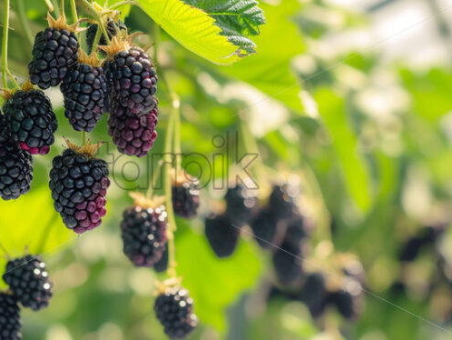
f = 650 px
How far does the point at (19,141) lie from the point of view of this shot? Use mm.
198 mm

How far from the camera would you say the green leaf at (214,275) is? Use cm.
35.9 cm

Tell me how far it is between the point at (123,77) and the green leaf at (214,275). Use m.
0.187 m

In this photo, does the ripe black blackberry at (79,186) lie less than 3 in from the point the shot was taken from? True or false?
false

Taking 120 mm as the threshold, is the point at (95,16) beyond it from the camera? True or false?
true

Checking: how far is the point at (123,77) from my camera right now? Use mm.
198 mm

